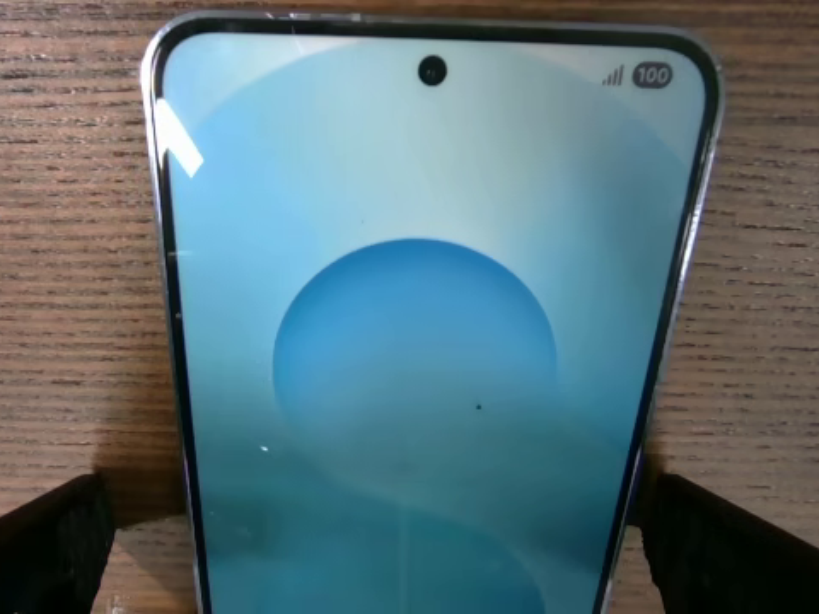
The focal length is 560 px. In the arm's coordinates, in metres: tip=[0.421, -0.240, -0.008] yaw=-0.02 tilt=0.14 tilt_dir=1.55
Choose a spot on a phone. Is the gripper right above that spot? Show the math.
Phone: pixel (430, 176)
Where the gripper would land: (379, 504)
Error right in the picture ≈ 0.007 m
Error up in the picture ≈ 0.055 m
Picture right, in the arm's axes = (cos(yaw), sin(yaw)) = (cos(-0.02), sin(-0.02)) = (1.000, -0.020)
Picture up, in the arm's axes = (-sin(yaw), cos(yaw)) = (0.020, 1.000)
Move = error right × picture right + error up × picture up = 0.007 × (1.000, -0.020) + 0.055 × (0.020, 1.000) = (0.008, 0.055) m
Goal = tip + move = (0.421, -0.240) + (0.008, 0.055) = (0.429, -0.185) m
Distance to move = √(0.008² + 0.055²) = 0.056 m
Lined up (within 0.02 m)? 0.056 ≥ 0.02, so no
